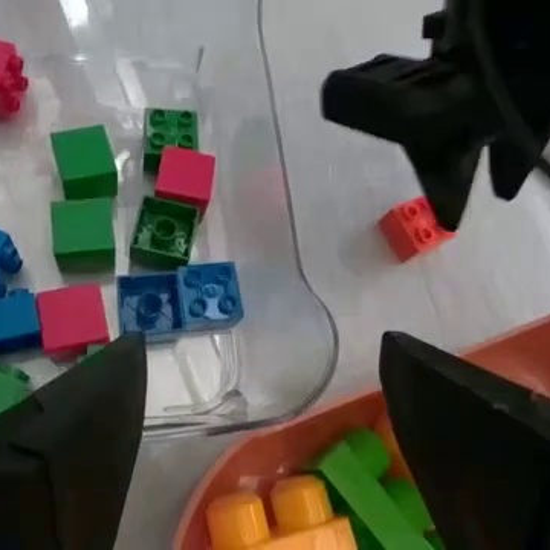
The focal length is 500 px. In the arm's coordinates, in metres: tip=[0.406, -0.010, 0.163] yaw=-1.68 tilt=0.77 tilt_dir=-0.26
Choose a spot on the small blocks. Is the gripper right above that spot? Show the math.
Small blocks: at (93, 262)
Where the gripper would land: (193, 431)
Error right in the picture: about -0.056 m
Error up in the picture: about 0.083 m
Picture right, in the arm's axes = (cos(yaw), sin(yaw)) = (cos(-1.68), sin(-1.68)) = (-0.109, -0.994)
Picture up, in the arm's axes = (-sin(yaw), cos(yaw)) = (0.994, -0.109)
Move = error right * picture right + error up * picture up = -0.056 * (-0.109, -0.994) + 0.083 * (0.994, -0.109) = (0.089, 0.047) m
Target = tip + move = (0.406, -0.010) + (0.089, 0.047) = (0.495, 0.037) m
Length of the move = sqrt(0.089^2 + 0.047^2) = 0.101 m
Lined up (within 0.02 m)? 0.101 >= 0.02, so no
